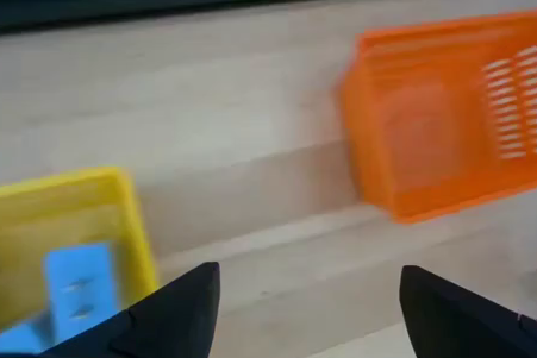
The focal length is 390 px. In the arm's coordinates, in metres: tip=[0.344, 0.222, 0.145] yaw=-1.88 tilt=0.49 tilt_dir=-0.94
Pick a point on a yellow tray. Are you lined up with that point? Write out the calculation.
Yellow tray: pixel (29, 217)
Going straight down, the gripper lands at: (220, 251)
Gap right in the picture: about -0.109 m
Gap up in the picture: about 0.021 m
Picture right, in the arm's axes = (cos(yaw), sin(yaw)) = (cos(-1.88), sin(-1.88)) = (-0.304, -0.953)
Picture up, in the arm's axes = (-sin(yaw), cos(yaw)) = (0.953, -0.304)
Move = gap right * picture right + gap up * picture up = -0.109 * (-0.304, -0.953) + 0.021 * (0.953, -0.304) = (0.053, 0.097) m
Goal = tip + move = (0.344, 0.222) + (0.053, 0.097) = (0.397, 0.319) m
Length of the move = sqrt(0.053^2 + 0.097^2) = 0.111 m
Lined up (within 0.02 m)? 0.111 >= 0.02, so no
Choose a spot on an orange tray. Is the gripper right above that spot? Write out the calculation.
Orange tray: pixel (455, 94)
Going straight down, the gripper lands at: (220, 251)
Gap right in the picture: about 0.179 m
Gap up in the picture: about 0.118 m
Picture right, in the arm's axes = (cos(yaw), sin(yaw)) = (cos(-1.88), sin(-1.88)) = (-0.304, -0.953)
Picture up, in the arm's axes = (-sin(yaw), cos(yaw)) = (0.953, -0.304)
Move = gap right * picture right + gap up * picture up = 0.179 * (-0.304, -0.953) + 0.118 * (0.953, -0.304) = (0.058, -0.206) m
Goal = tip + move = (0.344, 0.222) + (0.058, -0.206) = (0.402, 0.016) m
Length of the move = sqrt(0.058^2 + (-0.206)^2) = 0.214 m
Lined up (within 0.02 m)? 0.214 >= 0.02, so no
